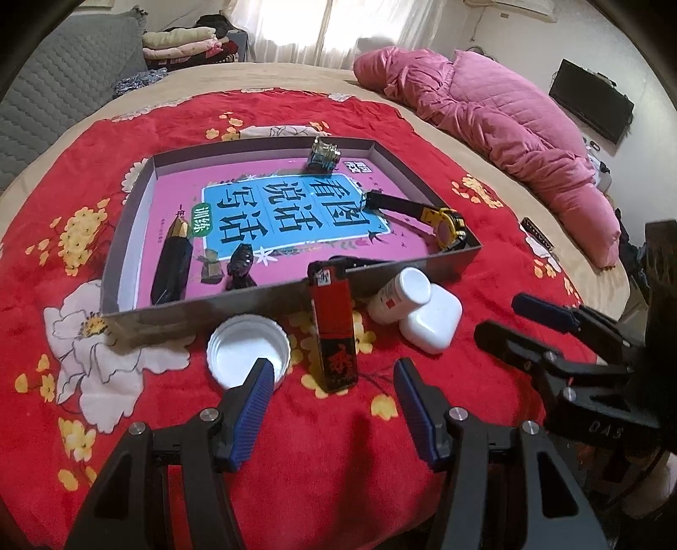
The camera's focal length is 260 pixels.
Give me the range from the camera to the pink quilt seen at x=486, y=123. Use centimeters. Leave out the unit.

53.9

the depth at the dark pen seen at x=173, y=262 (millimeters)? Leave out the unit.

148

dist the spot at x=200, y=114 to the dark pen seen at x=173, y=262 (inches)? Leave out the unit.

16.0

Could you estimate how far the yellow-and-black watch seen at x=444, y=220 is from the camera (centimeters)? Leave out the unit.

21.9

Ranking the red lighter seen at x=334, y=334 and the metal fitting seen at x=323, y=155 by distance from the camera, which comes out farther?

metal fitting

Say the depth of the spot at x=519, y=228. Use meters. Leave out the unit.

0.332

